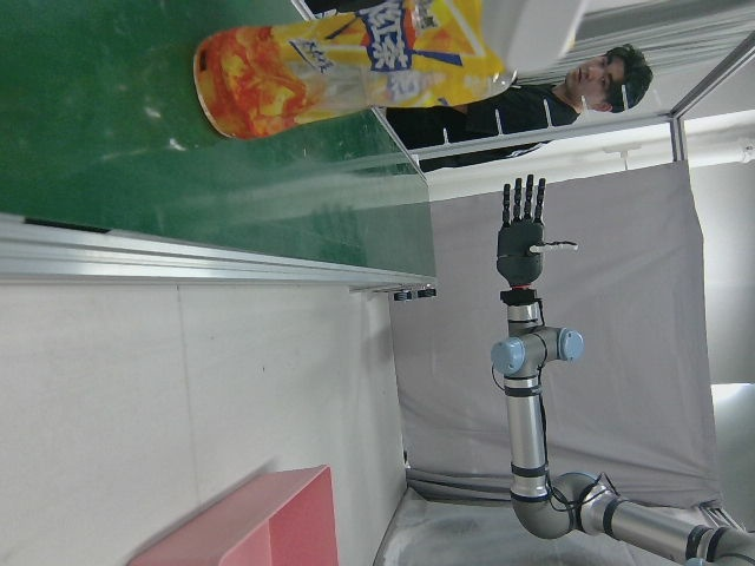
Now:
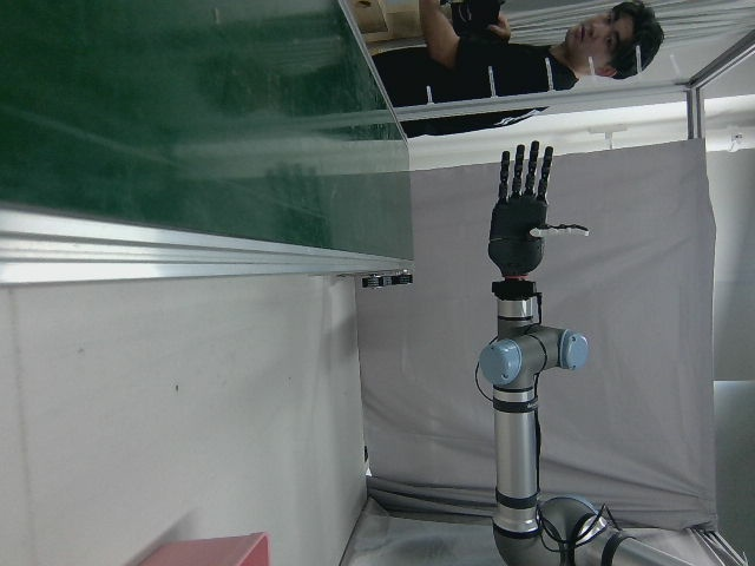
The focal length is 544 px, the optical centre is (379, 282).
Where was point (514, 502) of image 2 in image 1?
[527, 472]
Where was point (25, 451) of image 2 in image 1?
[188, 394]
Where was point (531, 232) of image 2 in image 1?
[530, 249]
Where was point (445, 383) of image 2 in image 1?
[471, 384]
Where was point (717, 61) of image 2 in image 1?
[689, 96]
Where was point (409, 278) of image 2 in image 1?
[433, 292]
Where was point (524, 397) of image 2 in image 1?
[529, 384]
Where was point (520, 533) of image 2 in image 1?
[533, 498]
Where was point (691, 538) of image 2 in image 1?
[698, 513]
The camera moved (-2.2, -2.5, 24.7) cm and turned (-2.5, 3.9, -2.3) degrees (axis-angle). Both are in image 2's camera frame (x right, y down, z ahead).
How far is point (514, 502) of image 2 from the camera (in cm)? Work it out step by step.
In image 1: (527, 472)
Lens distortion: small
Without the rotation = (527, 472) rotated by (2.5, -3.9, 2.3) degrees = (479, 448)
Disparity in y = 448 − 502 = -54 px
Pixels from centre = 448 − 282 = 166 px
Depth = (focal length × move down − pixels from centre × move ahead) ÷ disparity = (544 × (-2.5) − 166 × 24.7) ÷ (-54) = (-1360 − 4100.2) ÷ (-54) = -5460.2 ÷ (-54) = 101.1 cm
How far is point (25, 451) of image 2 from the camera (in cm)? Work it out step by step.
In image 1: (188, 394)
Lens distortion: small
Without the rotation = (188, 394) rotated by (2.5, -3.9, 2.3) degrees = (143, 364)
Disparity in x = 143 − 25 = 118 px
Pixels from centre = 143 − 379 = -236 px
Depth = (focal length × move right − pixels from centre × move ahead) ÷ disparity = (544 × (-2.2) − (-236) × 24.7) ÷ 118 = (-1196.8 − (-5829.2)) ÷ 118 = 4632.4 ÷ 118 = 39.3 cm
